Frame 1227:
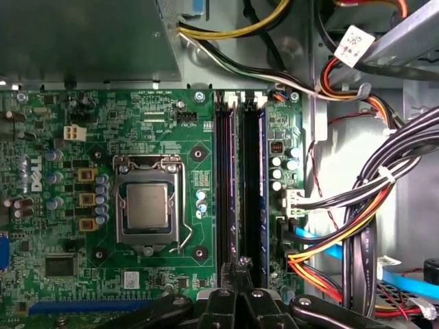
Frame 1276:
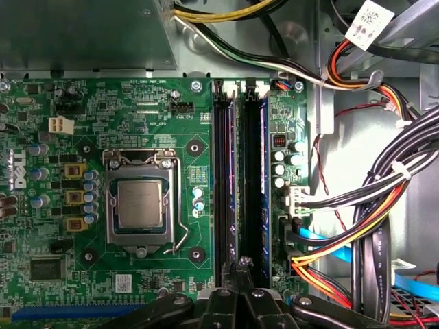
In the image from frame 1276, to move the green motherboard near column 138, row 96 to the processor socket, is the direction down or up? down
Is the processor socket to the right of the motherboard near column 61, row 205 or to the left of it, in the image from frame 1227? right
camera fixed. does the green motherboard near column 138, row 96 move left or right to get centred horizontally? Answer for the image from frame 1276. right
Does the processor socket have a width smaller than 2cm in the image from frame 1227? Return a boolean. False
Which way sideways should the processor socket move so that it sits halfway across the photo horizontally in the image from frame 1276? right
